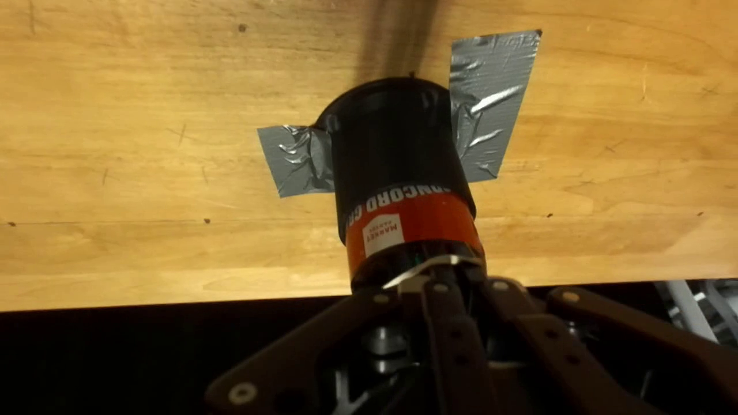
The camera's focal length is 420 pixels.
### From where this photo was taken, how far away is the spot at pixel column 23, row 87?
22.0 centimeters

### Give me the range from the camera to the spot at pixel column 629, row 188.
36.6 centimeters

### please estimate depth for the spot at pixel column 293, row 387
8.7 centimeters

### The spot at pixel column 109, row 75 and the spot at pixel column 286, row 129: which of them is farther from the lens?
the spot at pixel column 286, row 129

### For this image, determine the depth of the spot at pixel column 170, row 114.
24.5 centimeters

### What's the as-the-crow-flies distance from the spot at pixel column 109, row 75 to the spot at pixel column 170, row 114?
3.5 centimeters

